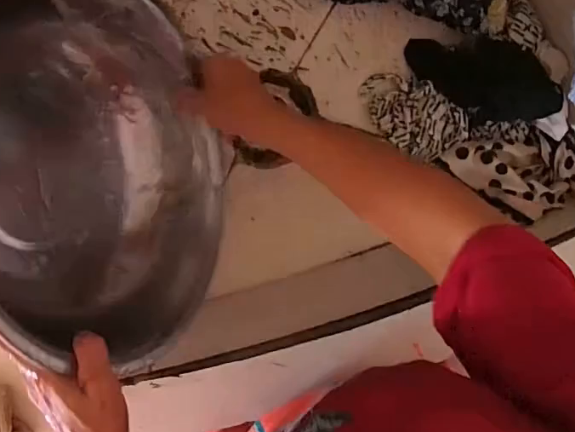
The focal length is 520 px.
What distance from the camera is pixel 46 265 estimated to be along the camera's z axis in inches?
16.88

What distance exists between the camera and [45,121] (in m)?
0.453

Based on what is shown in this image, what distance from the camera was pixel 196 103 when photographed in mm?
492

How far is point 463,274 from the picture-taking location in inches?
12.48

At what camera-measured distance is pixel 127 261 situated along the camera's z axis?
0.481m

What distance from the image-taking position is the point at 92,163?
487mm
